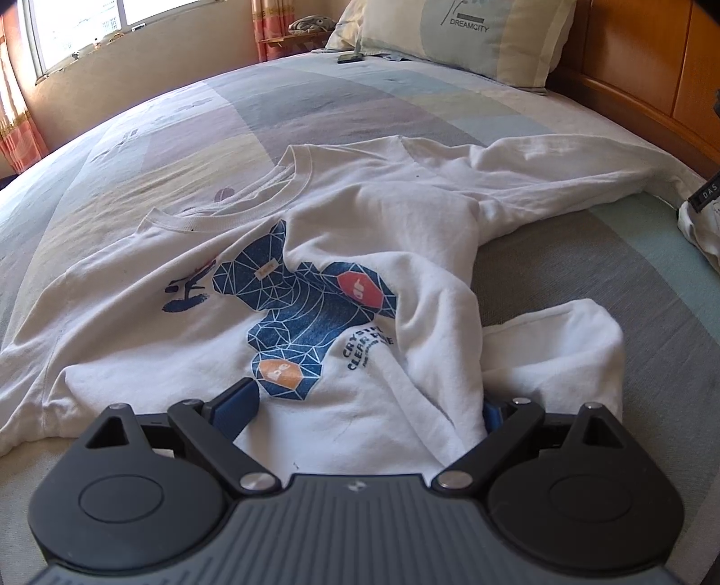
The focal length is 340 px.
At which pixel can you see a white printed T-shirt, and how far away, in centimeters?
(360, 216), 19.7 centimeters

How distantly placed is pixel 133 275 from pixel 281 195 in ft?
0.48

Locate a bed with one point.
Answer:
(188, 134)

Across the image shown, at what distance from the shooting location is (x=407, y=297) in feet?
0.46

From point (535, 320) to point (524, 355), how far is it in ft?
0.08

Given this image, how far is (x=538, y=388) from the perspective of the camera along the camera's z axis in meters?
0.11

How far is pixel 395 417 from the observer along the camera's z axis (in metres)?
0.14

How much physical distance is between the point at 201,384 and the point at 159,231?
0.17 m

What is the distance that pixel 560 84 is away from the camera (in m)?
0.58

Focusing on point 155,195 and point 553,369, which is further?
point 155,195

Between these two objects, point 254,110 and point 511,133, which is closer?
point 511,133

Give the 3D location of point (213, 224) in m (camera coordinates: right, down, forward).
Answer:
(-0.121, -0.067, 0.259)

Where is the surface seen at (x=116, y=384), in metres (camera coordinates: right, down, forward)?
(-0.136, 0.045, 0.150)

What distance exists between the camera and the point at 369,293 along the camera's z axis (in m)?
0.16

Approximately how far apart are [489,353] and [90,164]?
2.400 feet

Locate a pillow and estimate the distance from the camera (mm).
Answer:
(454,36), 580 mm

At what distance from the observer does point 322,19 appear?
124.3 cm

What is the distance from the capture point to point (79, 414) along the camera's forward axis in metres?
0.14

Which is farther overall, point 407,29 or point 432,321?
point 407,29

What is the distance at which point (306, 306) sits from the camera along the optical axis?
0.19 m
